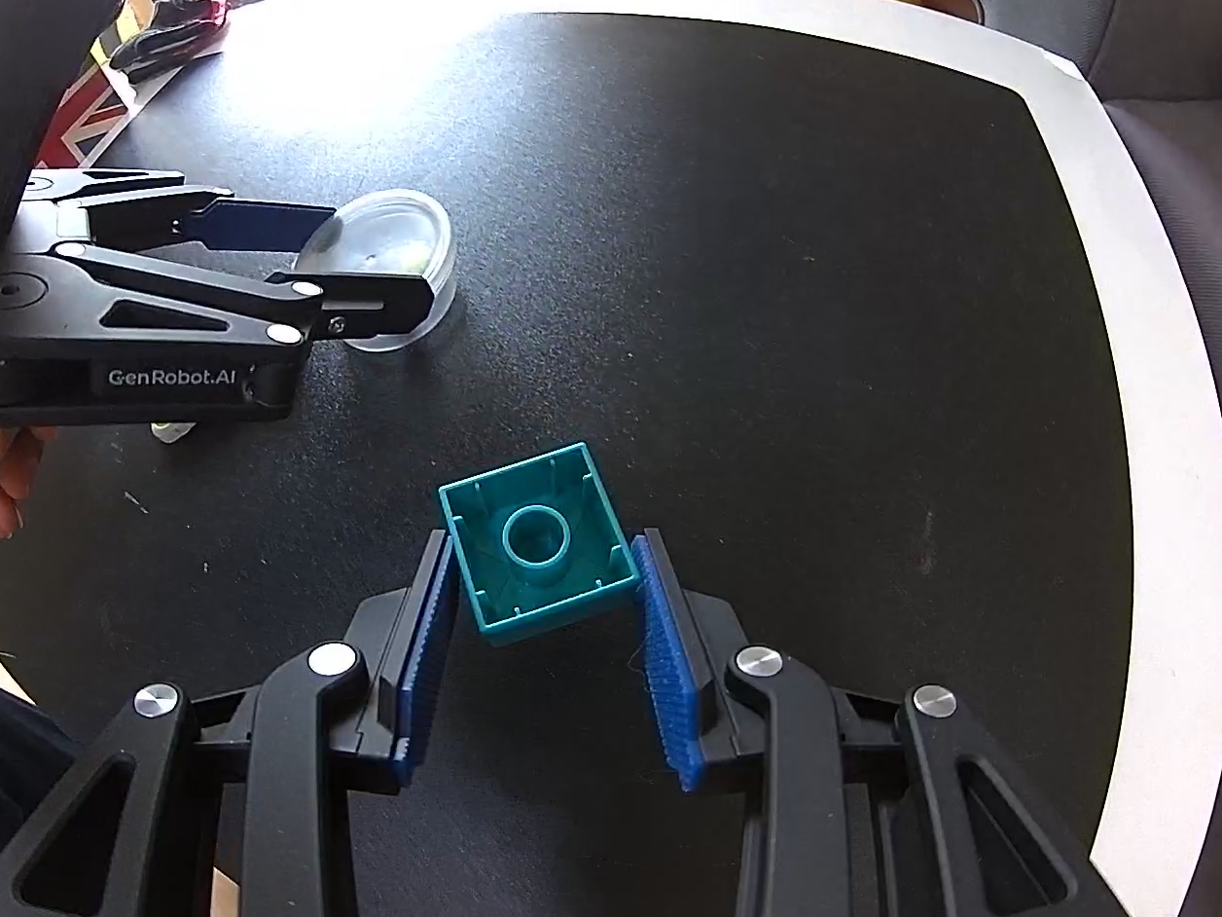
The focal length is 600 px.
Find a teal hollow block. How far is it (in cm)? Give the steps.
Pixel: (543, 554)
Opposite edges: (514, 464), (564, 623)
Size in pixels = sqrt((564 - 514)^2 + (623 - 464)^2) = 167 px
Actual size: about 3.2 cm
Depth = focal length * actual size / size in pixels = 600 * 3.2 / 167 = 11.5 cm
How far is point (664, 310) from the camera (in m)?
0.194
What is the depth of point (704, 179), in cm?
22.1
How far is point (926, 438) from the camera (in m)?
0.157
